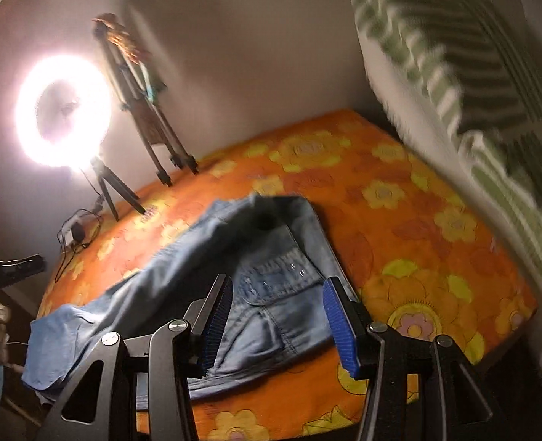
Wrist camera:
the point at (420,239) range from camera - 25.9 centimetres
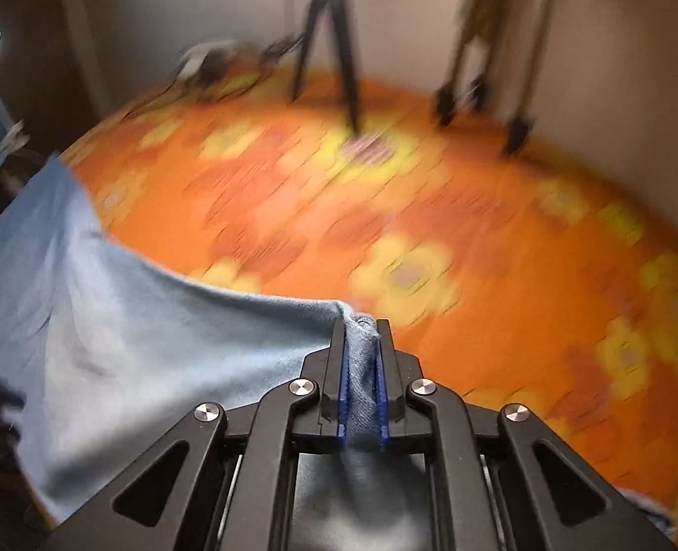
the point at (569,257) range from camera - 20.2 centimetres
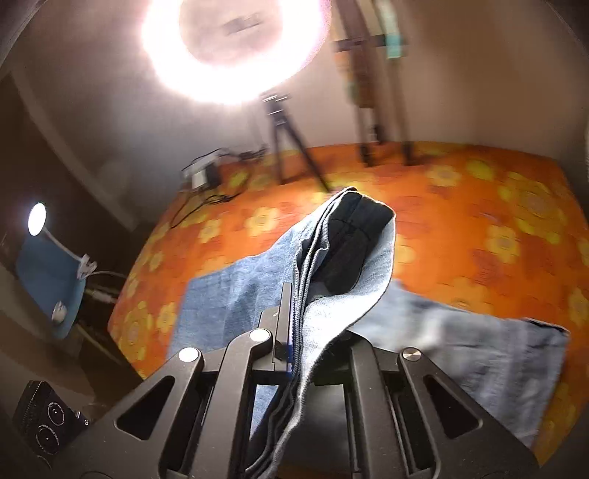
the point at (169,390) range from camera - 5.3 centimetres
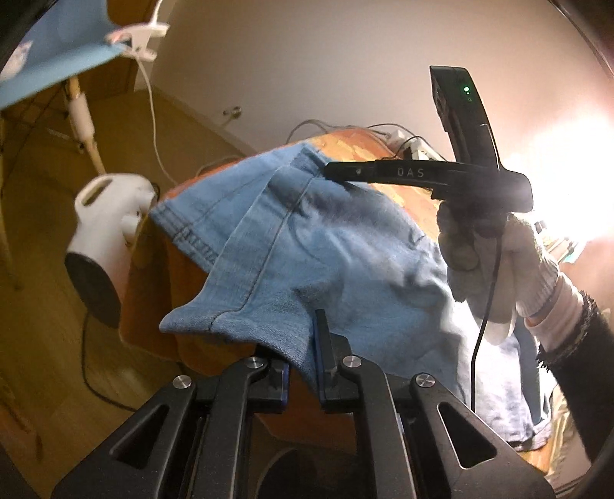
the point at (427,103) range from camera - 46.6 centimetres
